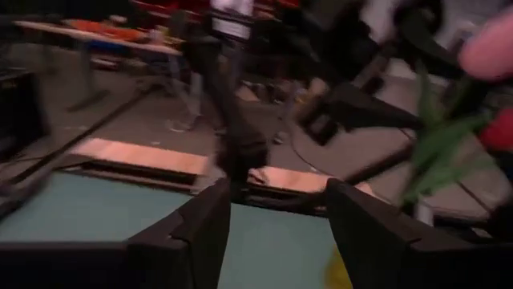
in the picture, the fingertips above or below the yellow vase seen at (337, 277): above
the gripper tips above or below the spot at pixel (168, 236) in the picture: above
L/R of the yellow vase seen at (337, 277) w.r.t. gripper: right
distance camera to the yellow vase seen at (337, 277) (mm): 401
